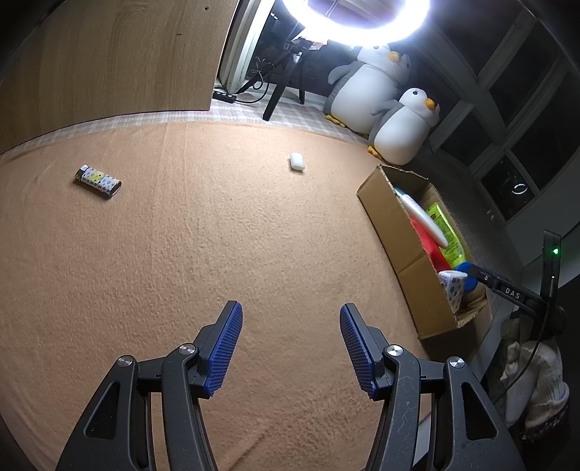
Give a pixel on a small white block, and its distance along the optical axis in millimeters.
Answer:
(297, 161), 326 millimeters

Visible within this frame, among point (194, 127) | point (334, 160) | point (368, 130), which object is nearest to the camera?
point (194, 127)

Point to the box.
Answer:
(384, 214)

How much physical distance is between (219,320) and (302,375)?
0.127m

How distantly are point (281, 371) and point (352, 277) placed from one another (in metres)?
0.140

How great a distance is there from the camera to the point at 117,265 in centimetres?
16.6

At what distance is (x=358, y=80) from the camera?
40.9 cm

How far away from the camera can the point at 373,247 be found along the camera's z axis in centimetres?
30.3

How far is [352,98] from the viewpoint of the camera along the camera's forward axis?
440 millimetres

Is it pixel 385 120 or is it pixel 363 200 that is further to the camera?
pixel 385 120

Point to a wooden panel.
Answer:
(108, 61)

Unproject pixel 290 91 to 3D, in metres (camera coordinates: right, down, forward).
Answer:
(-0.001, -0.413, 0.489)

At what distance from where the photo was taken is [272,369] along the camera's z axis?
0.577 feet

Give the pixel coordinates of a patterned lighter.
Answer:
[97,179]

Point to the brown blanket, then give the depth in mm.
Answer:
(217, 236), 225 mm

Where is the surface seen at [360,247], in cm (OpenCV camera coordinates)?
(9.4, 0.1, 29.4)

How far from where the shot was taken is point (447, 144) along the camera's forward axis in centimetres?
88.7

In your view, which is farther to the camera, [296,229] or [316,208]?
[316,208]

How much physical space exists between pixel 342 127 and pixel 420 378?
58.2 cm

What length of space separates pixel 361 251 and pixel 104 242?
310 mm

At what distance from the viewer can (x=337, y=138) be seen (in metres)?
0.450

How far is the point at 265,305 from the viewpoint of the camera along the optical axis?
0.207m
